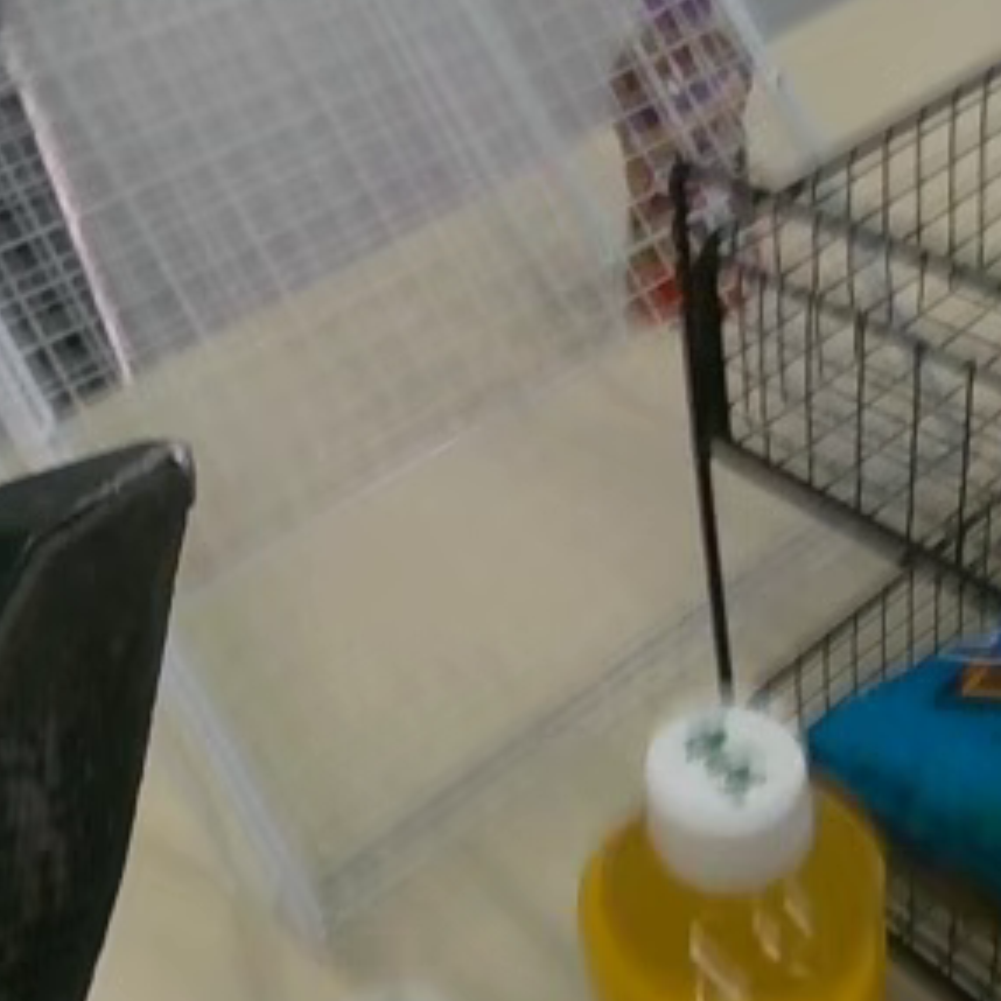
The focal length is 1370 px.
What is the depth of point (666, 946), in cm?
24.4
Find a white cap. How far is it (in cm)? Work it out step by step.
Pixel: (726, 768)
Opposite edges: (728, 708), (728, 894)
Apparent size = 894 - 708 = 186 px
Real size ~ 3.2 cm
Depth = focal length * real size / apparent size = 1370 * 3.2 / 186 = 23.6 cm
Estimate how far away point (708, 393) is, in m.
0.309
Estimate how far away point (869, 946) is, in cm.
24.4
